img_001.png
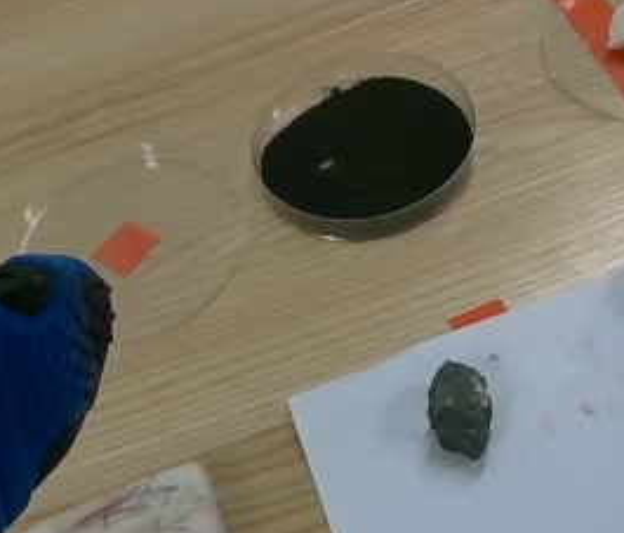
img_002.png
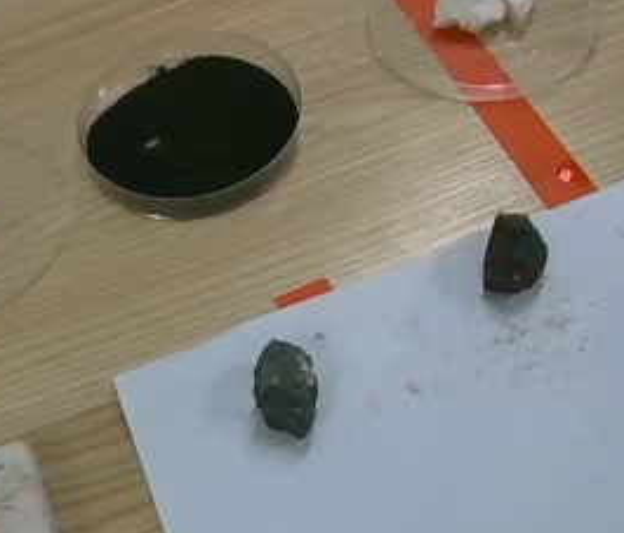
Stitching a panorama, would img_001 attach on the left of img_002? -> yes
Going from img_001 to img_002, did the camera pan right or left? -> right
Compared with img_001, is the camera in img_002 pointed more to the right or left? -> right
